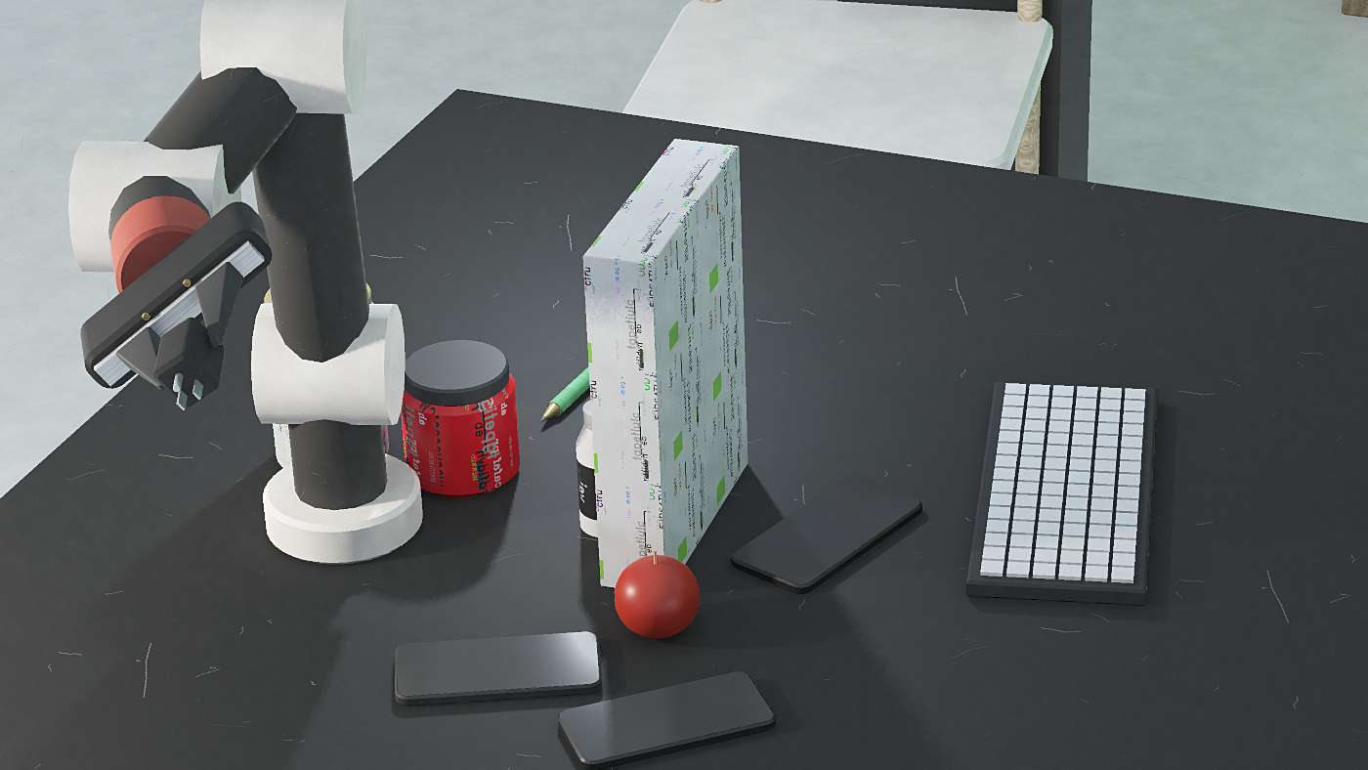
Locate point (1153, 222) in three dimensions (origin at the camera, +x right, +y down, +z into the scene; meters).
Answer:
(0.415, -0.144, 3.006)

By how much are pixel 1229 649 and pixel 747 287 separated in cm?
66.3

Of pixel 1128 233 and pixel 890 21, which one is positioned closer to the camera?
pixel 1128 233

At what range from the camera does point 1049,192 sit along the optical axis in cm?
306.5

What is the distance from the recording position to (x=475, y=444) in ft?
8.557

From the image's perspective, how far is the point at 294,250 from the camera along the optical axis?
2430 millimetres

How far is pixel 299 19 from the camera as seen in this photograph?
2319 mm

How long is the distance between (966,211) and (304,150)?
2.752 feet

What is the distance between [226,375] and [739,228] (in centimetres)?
50.7

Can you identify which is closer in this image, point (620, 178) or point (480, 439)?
point (480, 439)

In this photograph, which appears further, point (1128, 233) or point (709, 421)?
point (1128, 233)

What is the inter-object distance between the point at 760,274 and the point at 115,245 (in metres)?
0.836

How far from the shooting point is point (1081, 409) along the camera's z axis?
8.829 ft

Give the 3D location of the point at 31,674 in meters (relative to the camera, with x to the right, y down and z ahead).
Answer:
(-0.468, 0.208, 2.442)

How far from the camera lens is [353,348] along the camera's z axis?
2491 mm

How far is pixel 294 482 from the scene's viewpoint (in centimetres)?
257.9

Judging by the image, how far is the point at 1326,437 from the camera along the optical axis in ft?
8.765
